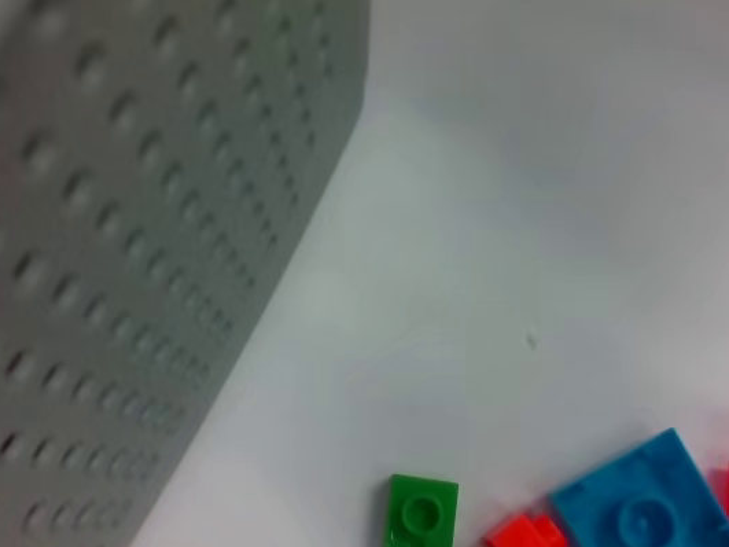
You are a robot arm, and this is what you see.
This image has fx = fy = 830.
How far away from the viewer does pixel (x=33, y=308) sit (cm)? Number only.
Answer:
9.5
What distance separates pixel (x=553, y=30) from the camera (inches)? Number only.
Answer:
8.9
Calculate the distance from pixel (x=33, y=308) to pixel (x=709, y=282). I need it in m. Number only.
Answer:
0.167
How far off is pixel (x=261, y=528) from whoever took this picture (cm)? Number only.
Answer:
19.8
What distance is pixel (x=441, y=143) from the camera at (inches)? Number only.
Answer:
8.6
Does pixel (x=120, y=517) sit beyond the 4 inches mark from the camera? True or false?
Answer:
True.
